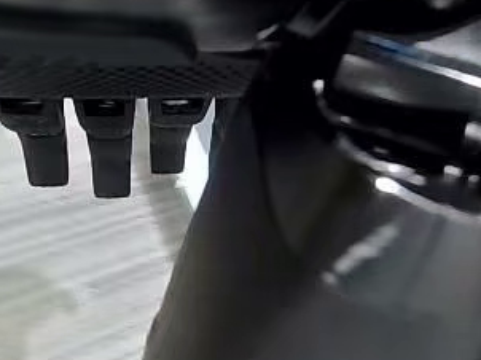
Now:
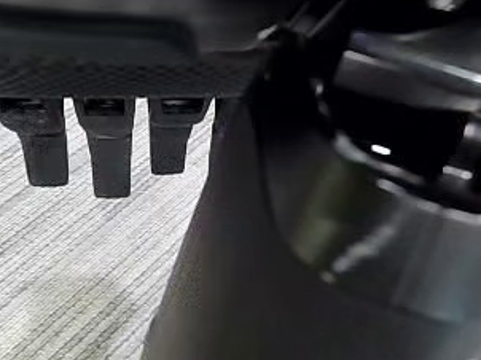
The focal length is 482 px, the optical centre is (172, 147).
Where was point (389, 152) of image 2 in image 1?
moved
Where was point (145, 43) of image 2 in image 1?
on the gripper
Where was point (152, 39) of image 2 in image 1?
on the gripper
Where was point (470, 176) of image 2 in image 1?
on the gripper
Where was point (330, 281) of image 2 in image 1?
on the gripper
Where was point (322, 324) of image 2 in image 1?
on the gripper
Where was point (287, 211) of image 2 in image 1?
on the gripper
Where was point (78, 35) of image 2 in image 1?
on the gripper
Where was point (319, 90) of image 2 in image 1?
on the gripper
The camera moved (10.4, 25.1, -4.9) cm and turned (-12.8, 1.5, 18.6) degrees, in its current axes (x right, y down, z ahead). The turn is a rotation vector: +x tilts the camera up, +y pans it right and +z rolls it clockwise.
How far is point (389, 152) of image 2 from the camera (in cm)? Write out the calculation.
Match in image 1: it moved, so can't triangulate
Depth by eye ≈ 5.9 cm
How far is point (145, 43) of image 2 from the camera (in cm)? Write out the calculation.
Match in image 1: it moves with the camera, so can't triangulate
Depth by eye ≈ 6.2 cm
